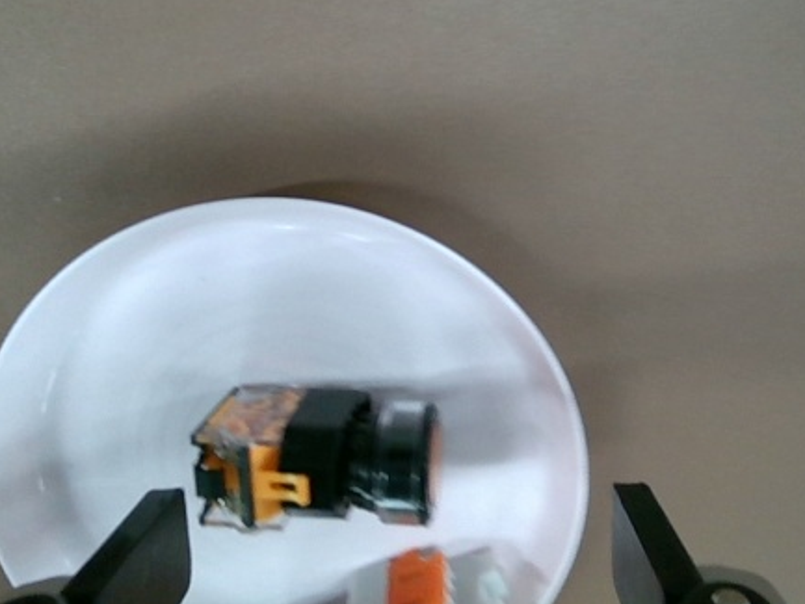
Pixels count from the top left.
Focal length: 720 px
estimated width of the switch @ (315, 452): 3.8cm
physical length of the switch @ (315, 452): 6.6cm
the switch @ (315, 452) depth: 19.6cm
the plate @ (90, 363) distance from viewpoint: 22.3cm
